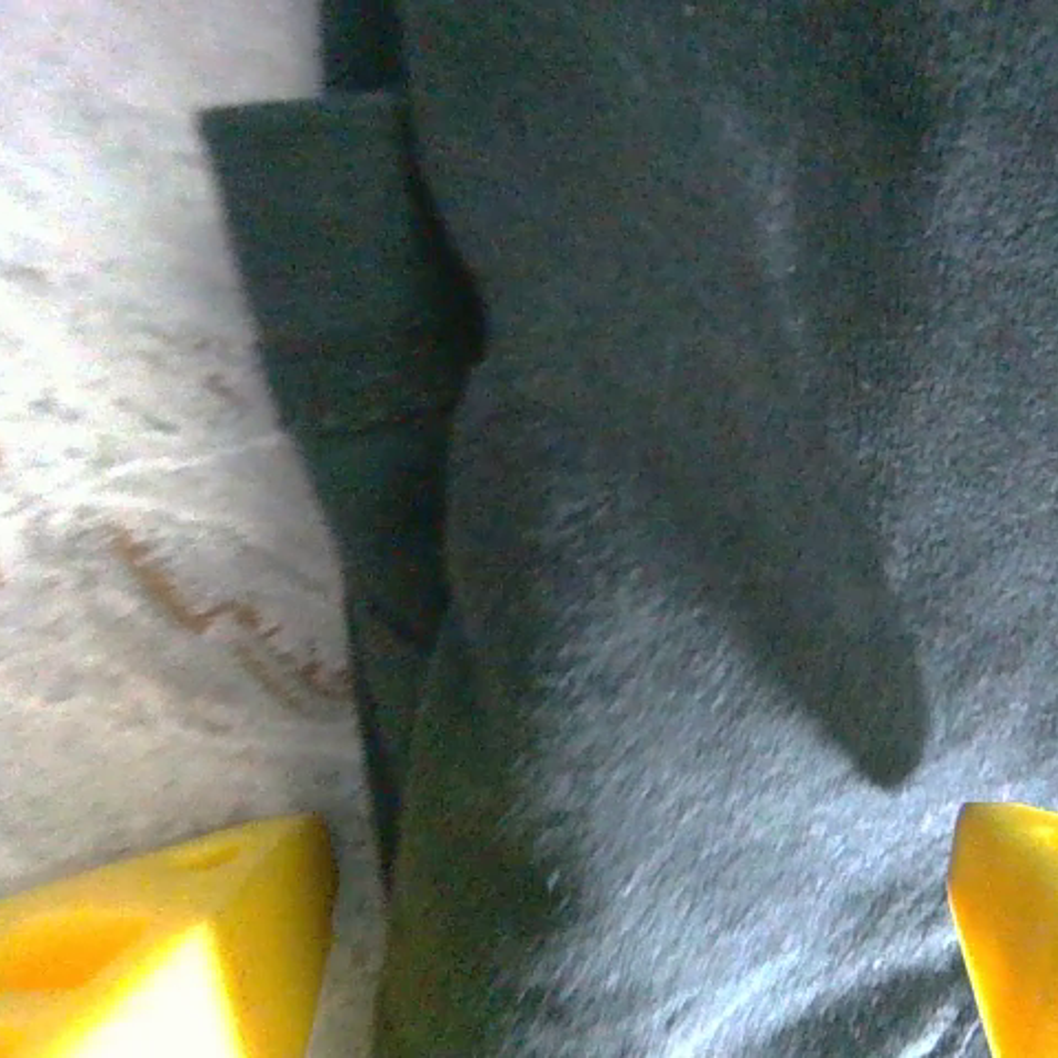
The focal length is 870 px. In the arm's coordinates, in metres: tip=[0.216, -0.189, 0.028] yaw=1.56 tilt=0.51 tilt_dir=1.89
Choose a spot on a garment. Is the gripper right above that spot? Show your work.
Garment: pixel (713, 666)
Spot straight below the gripper: (635, 855)
Error right in the picture ≈ 0.004 m
Error up in the picture ≈ 0.024 m
Picture right, in the arm's axes = (cos(yaw), sin(yaw)) = (cos(1.56), sin(1.56)) = (0.011, 1.000)
Picture up, in the arm's axes = (-sin(yaw), cos(yaw)) = (-1.000, 0.011)
Move = error right × picture right + error up × picture up = 0.004 × (0.011, 1.000) + 0.024 × (-1.000, 0.011) = (-0.024, 0.004) m
Goal = tip + move = (0.216, -0.189) + (-0.024, 0.004) = (0.192, -0.185) m
Length of the move = √((-0.024)² + 0.004²) = 0.024 m
Lined up (within 0.02 m)? 0.024 ≥ 0.02, so no
